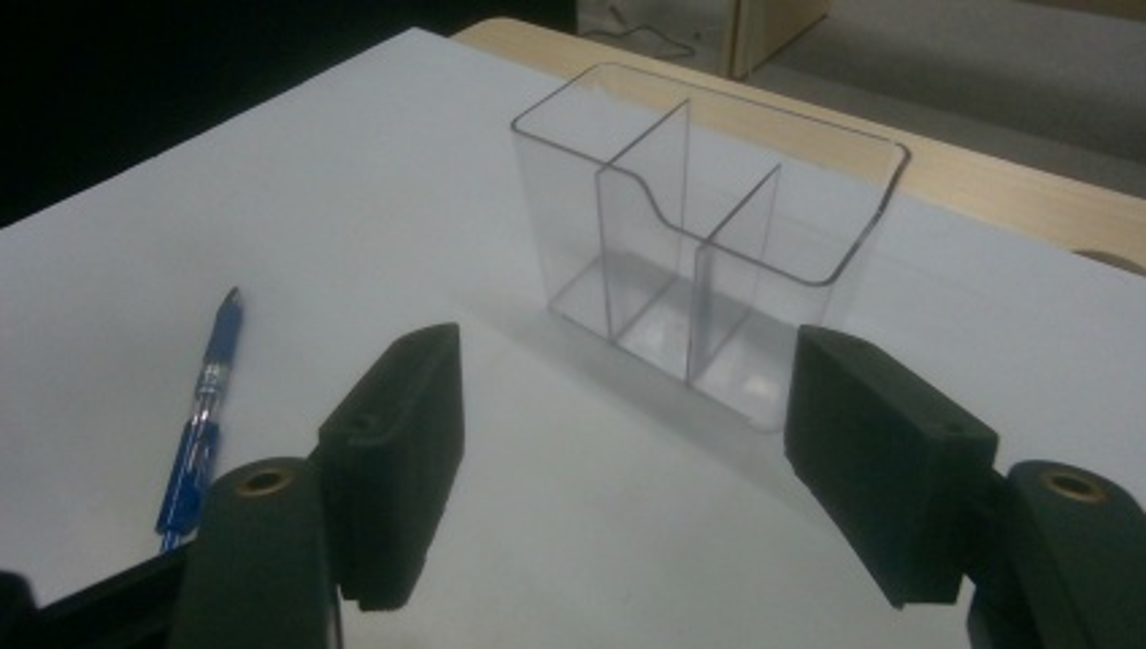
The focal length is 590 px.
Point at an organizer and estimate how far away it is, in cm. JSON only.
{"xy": [706, 196], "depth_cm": 25.2}
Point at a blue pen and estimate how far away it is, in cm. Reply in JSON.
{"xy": [187, 479], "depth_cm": 23.9}
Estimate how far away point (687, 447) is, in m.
0.238
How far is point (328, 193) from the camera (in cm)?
37.8
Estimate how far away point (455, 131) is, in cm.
41.6
